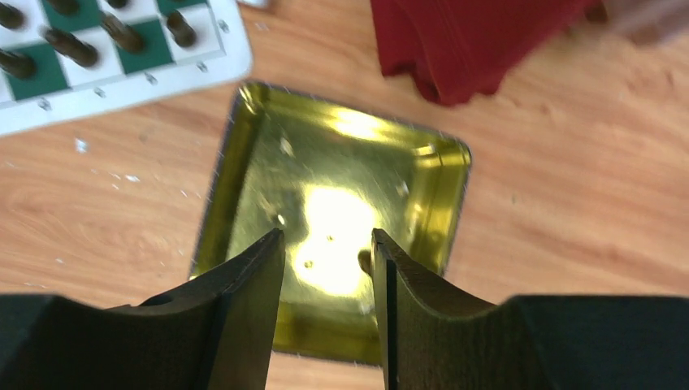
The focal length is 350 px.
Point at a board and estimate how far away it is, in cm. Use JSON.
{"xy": [67, 93], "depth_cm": 24.9}
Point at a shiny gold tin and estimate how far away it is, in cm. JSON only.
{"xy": [331, 171], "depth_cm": 28.4}
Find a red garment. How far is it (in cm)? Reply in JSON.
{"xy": [455, 42], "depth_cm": 15.3}
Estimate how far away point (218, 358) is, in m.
0.068
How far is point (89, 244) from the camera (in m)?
0.257
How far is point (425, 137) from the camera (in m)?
0.264
